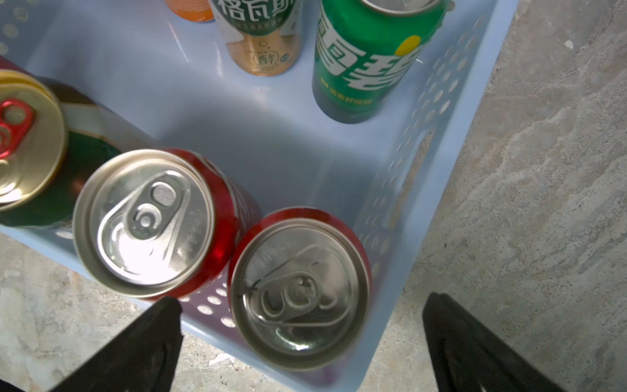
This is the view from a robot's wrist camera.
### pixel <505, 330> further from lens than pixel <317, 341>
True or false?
True.

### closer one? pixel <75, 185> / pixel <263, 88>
pixel <75, 185>

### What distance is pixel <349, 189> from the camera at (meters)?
0.225

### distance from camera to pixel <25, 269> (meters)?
0.198

